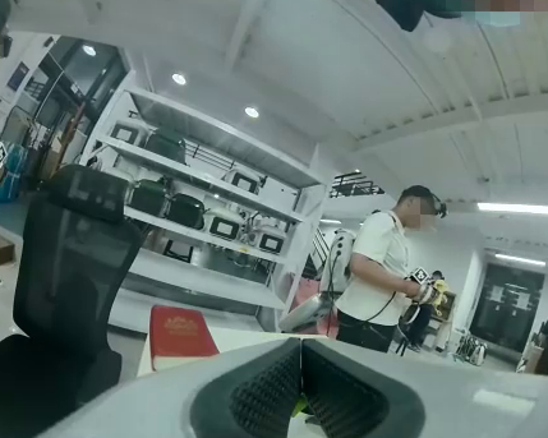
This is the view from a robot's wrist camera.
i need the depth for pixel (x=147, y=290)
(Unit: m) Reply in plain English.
Relative to the camera, pixel (x=147, y=290) sits at a depth of 1.817 m.
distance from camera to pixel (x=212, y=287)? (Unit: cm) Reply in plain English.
Pixel (x=212, y=287) sits 155.3 cm from the camera.
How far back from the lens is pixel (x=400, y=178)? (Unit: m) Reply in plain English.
In camera coordinates, pixel (x=400, y=178) has a depth of 3.026 m.
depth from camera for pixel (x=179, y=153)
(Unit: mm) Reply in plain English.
Pixel (x=179, y=153) lies at roughly 1506 mm from the camera.
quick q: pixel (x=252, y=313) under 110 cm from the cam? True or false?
False.
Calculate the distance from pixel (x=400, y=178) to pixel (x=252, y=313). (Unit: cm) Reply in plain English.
The 3D distance between pixel (x=400, y=178) and pixel (x=252, y=313) comes to 330.1 cm.
